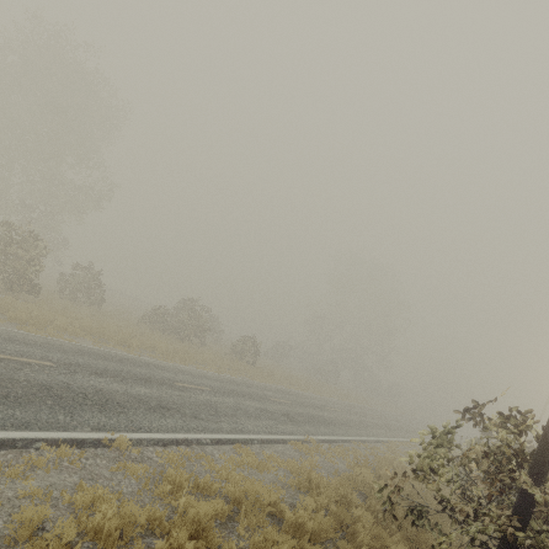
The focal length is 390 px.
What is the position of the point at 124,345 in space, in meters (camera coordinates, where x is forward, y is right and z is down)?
(18.36, -6.97, 3.43)

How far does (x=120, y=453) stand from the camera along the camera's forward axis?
263 inches

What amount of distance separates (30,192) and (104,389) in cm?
3338

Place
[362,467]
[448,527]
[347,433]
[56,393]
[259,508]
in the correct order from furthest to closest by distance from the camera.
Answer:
[347,433] → [362,467] → [448,527] → [56,393] → [259,508]

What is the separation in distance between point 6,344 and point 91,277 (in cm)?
1671

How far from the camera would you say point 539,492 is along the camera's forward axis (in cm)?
558

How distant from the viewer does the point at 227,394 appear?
1439 centimetres

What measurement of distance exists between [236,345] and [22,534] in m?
26.2

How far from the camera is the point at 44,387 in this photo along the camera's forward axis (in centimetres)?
789

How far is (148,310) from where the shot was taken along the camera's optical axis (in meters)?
28.9

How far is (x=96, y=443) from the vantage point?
21.6 feet

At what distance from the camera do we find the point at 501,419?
22.6 ft

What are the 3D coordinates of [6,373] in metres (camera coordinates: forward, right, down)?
(7.80, -5.32, 2.02)

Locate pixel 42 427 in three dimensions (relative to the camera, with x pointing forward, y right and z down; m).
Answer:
(6.23, -3.75, 2.52)

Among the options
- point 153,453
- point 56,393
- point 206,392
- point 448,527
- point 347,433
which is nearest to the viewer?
point 153,453

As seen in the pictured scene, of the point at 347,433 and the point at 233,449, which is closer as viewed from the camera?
the point at 233,449

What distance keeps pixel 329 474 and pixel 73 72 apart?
3437 cm

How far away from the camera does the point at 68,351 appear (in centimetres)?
1172

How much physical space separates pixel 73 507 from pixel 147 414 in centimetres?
407

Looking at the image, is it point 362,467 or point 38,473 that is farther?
point 362,467

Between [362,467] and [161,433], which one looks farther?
[362,467]
